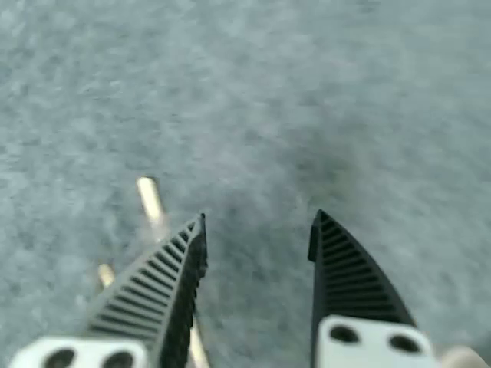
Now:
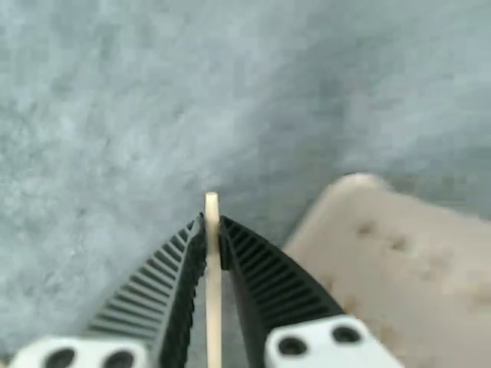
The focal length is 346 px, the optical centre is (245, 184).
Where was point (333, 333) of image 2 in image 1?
on the gripper
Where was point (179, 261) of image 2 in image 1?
on the gripper
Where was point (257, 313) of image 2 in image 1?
on the gripper
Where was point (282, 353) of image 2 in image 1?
on the gripper
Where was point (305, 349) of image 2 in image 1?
on the gripper
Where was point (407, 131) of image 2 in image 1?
out of view
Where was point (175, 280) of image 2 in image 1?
on the gripper
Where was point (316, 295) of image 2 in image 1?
on the gripper
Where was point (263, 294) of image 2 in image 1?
on the gripper
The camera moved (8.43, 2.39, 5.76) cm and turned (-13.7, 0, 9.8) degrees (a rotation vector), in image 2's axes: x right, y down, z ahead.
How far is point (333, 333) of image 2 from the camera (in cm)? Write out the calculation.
Match in image 1: it moves with the camera, so can't triangulate
Estimated depth ≈ 7.5 cm
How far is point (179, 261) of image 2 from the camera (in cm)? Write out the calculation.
Match in image 1: it moves with the camera, so can't triangulate
Estimated depth ≈ 10.4 cm
